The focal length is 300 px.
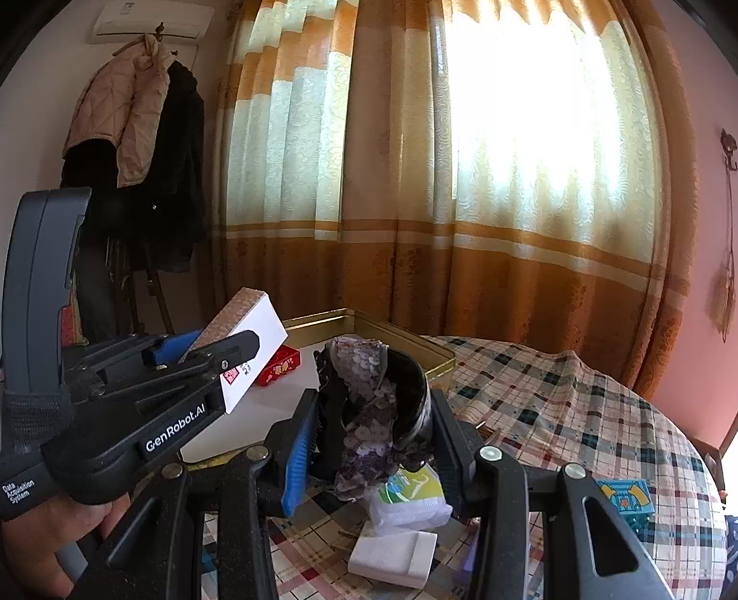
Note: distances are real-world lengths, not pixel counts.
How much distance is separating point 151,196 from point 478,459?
1274 mm

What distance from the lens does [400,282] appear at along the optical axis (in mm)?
840

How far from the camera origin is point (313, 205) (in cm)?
102.8

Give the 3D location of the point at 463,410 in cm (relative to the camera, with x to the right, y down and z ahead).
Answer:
(10.3, 12.0, 29.3)

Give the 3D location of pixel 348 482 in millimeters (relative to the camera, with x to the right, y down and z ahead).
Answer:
(-7, 61, 85)

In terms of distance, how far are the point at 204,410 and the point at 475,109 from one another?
82.0 cm

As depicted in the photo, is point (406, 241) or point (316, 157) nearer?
point (406, 241)

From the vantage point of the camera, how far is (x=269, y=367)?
0.301 meters

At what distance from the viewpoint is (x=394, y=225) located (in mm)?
812

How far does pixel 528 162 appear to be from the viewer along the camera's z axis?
0.566m

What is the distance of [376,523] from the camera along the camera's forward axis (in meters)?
0.137

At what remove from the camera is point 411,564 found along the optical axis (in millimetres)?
114

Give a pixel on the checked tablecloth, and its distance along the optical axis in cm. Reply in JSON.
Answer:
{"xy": [559, 402], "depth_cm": 29.2}

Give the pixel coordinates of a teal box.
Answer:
(627, 498)

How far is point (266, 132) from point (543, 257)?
1178 mm

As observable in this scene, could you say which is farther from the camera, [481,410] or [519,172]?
[519,172]

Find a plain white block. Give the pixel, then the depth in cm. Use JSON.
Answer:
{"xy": [394, 555], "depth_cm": 12.0}

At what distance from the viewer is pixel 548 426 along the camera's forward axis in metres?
0.255

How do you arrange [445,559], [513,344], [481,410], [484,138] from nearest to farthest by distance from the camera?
[445,559]
[481,410]
[513,344]
[484,138]

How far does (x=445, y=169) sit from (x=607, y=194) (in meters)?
0.426
